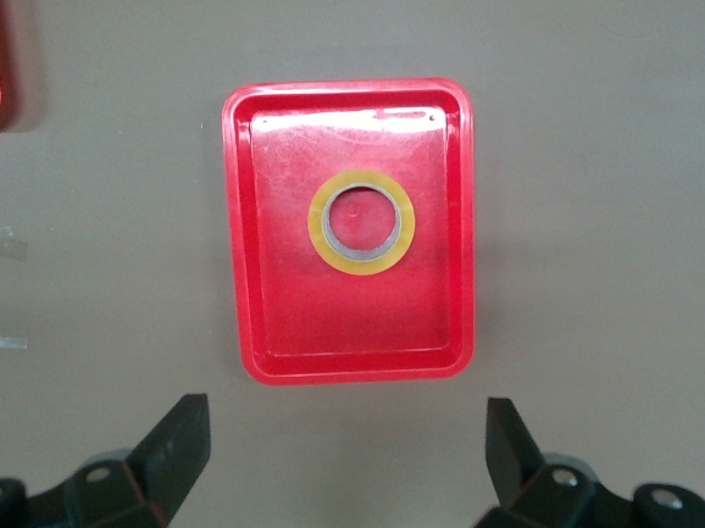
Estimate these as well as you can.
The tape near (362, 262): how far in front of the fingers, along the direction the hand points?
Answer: 33.9 cm
